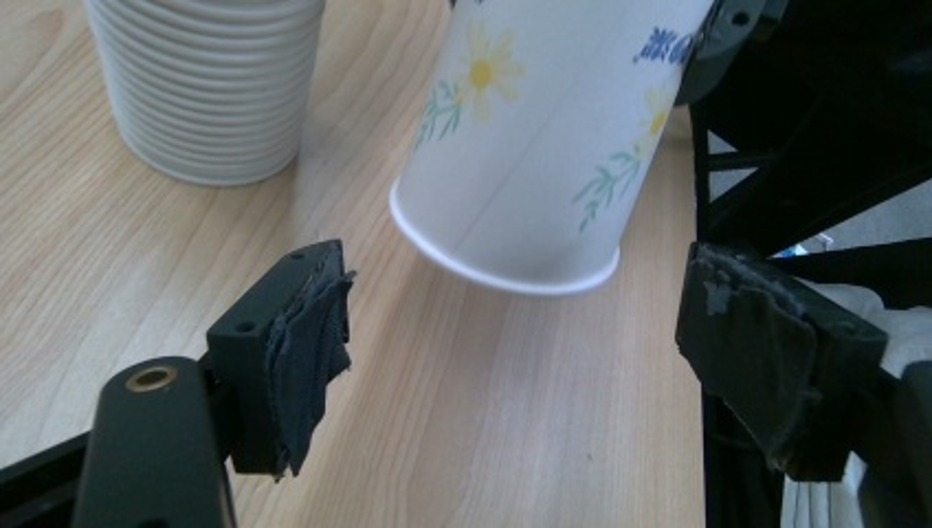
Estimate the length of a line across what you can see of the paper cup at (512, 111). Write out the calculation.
Real size ≈ 5.2 cm
Edges: (435, 84), (650, 161)
Size in pixels = √((650 - 435)² + (161 - 84)²) = 228 px
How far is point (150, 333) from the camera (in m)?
0.162
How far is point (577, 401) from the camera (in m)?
0.216
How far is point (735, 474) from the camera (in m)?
0.241
